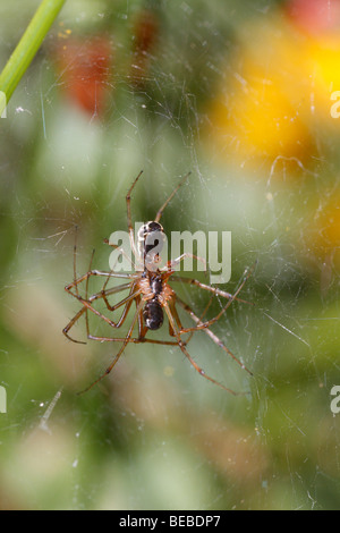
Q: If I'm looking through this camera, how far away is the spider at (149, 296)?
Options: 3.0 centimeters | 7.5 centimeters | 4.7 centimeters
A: 7.5 centimeters
